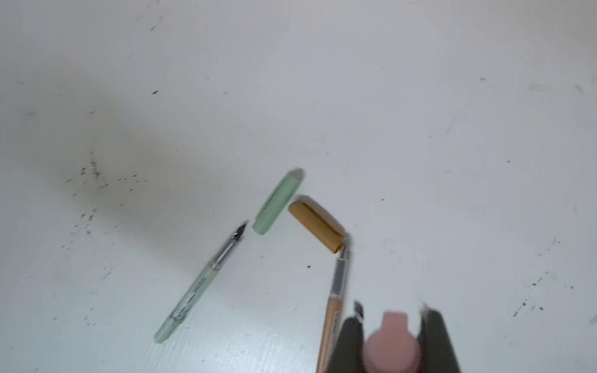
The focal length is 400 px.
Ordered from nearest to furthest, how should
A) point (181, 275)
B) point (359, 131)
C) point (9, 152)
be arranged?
point (359, 131)
point (181, 275)
point (9, 152)

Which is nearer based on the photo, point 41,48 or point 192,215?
point 192,215

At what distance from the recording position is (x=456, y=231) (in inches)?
12.56

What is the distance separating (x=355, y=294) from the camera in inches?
13.90

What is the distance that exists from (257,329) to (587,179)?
30.4cm

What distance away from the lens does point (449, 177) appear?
1.063ft

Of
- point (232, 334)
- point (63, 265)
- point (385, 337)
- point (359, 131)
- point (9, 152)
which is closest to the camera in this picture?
point (385, 337)

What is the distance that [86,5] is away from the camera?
0.524 meters

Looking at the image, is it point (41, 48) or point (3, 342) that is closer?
point (3, 342)

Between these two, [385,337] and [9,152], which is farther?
[9,152]

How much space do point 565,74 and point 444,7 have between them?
0.400 ft

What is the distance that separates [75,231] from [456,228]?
391 millimetres

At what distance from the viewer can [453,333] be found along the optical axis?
31.6 cm

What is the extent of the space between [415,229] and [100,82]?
388 mm

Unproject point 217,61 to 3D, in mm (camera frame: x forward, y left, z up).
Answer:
(436, 82, 126)

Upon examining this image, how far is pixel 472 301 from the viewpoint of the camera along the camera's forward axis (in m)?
0.311

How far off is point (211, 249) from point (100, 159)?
0.169 m

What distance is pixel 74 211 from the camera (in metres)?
0.492

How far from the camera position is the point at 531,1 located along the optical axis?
0.301m

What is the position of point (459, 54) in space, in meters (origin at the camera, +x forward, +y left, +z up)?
(0.326, -0.146, 0.111)

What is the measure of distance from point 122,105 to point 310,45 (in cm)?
22.4

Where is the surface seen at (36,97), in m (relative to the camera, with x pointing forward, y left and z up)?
(0.536, 0.297, 0.104)

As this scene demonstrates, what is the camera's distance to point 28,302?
1.647ft
